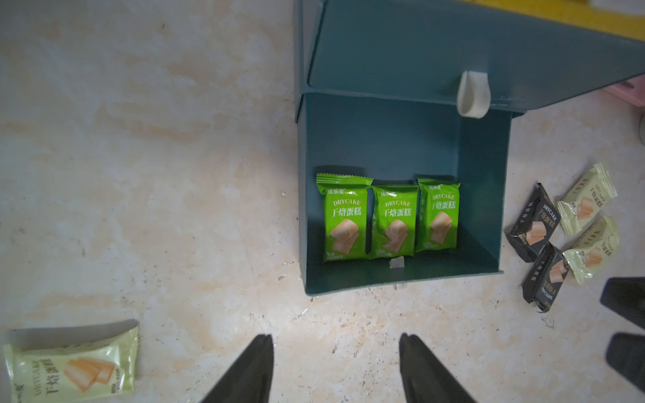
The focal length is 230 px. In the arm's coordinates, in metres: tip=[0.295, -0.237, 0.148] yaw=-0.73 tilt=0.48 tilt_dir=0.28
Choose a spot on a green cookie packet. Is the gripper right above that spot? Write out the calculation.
Green cookie packet: at (343, 189)
Going straight down, the gripper lands at: (289, 251)
Offset right in the image ≈ 0.046 m
Offset up in the image ≈ 0.058 m
Image right, in the arm's axes = (cos(yaw), sin(yaw)) = (cos(-0.73), sin(-0.73)) = (0.745, -0.667)
Image up, in the arm's axes = (-sin(yaw), cos(yaw)) = (0.667, 0.745)
Move = offset right · image right + offset up · image up = 0.046 · (0.745, -0.667) + 0.058 · (0.667, 0.745) = (0.073, 0.013) m
Target = tip + move = (0.295, -0.237) + (0.073, 0.013) = (0.368, -0.224) m
Distance to move = √(0.073² + 0.013²) = 0.074 m
Lined up (within 0.02 m)? 0.074 ≥ 0.02, so no
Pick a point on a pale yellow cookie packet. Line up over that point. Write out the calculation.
Pale yellow cookie packet: at (592, 254)
Going straight down, the gripper lands at: (289, 251)
Offset right in the image ≈ 0.412 m
Offset up in the image ≈ -0.024 m
Image right, in the arm's axes = (cos(yaw), sin(yaw)) = (cos(-0.73), sin(-0.73)) = (0.745, -0.667)
Image up, in the arm's axes = (-sin(yaw), cos(yaw)) = (0.667, 0.745)
Move = offset right · image right + offset up · image up = 0.412 · (0.745, -0.667) + (-0.024) · (0.667, 0.745) = (0.291, -0.293) m
Target = tip + move = (0.295, -0.237) + (0.291, -0.293) = (0.586, -0.530) m
Distance to move = √(0.291² + (-0.293)²) = 0.413 m
Already lined up (within 0.02 m)? 0.413 ≥ 0.02, so no
